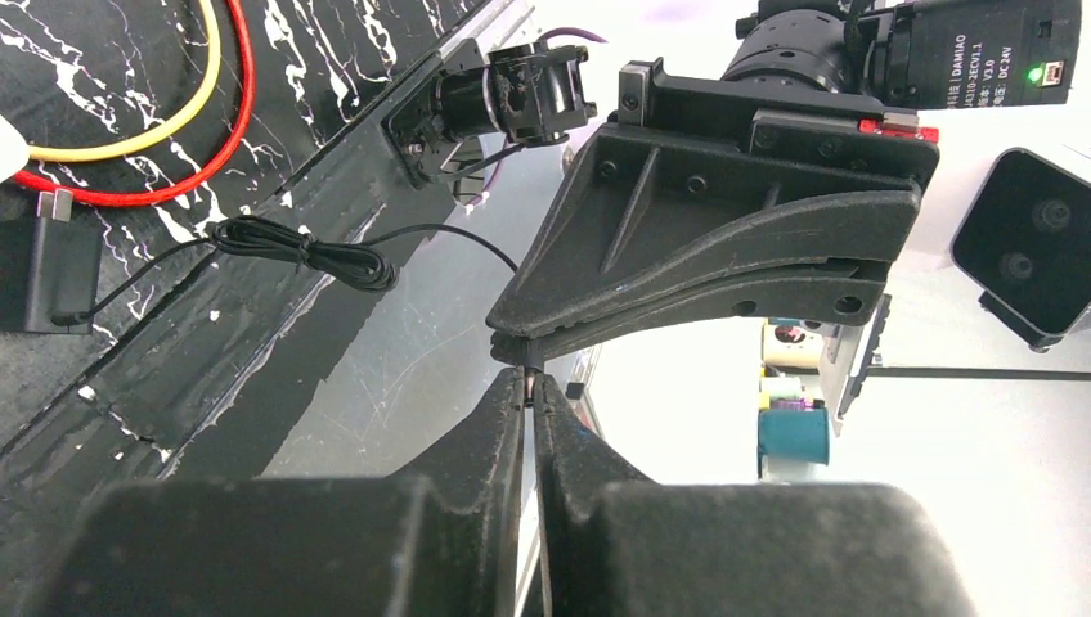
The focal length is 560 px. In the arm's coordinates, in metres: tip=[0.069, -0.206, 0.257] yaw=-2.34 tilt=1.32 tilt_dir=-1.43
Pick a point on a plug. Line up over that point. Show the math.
Plug: at (50, 250)
Where the gripper would land: (15, 350)
Offset right in the image: about 0.013 m
Offset up in the image: about 0.047 m
Image right, in the arm's axes = (cos(yaw), sin(yaw)) = (cos(-2.34), sin(-2.34)) = (-0.696, -0.718)
Image up, in the arm's axes = (-sin(yaw), cos(yaw)) = (0.718, -0.696)
Move = offset right * image right + offset up * image up = 0.013 * (-0.696, -0.718) + 0.047 * (0.718, -0.696) = (0.025, -0.042) m
Target = tip + move = (0.069, -0.206) + (0.025, -0.042) = (0.094, -0.248) m
Distance to move = sqrt(0.025^2 + (-0.042)^2) = 0.049 m
Lined up before the move (within 0.02 m)? 0.049 >= 0.02, so no
